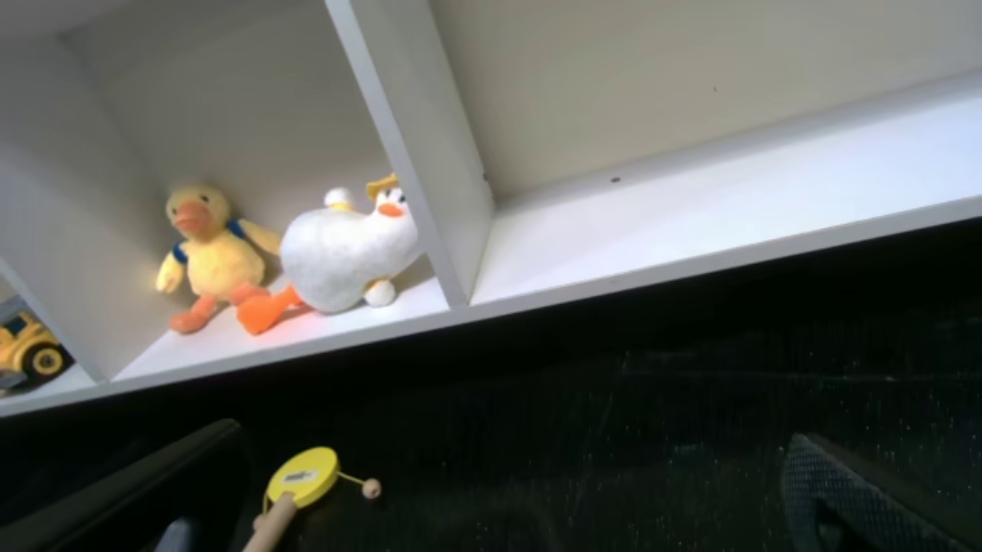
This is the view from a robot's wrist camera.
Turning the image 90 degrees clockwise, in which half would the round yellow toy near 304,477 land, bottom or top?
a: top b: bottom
a
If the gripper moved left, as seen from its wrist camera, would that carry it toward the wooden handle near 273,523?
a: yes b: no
a
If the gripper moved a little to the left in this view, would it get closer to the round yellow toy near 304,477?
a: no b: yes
b
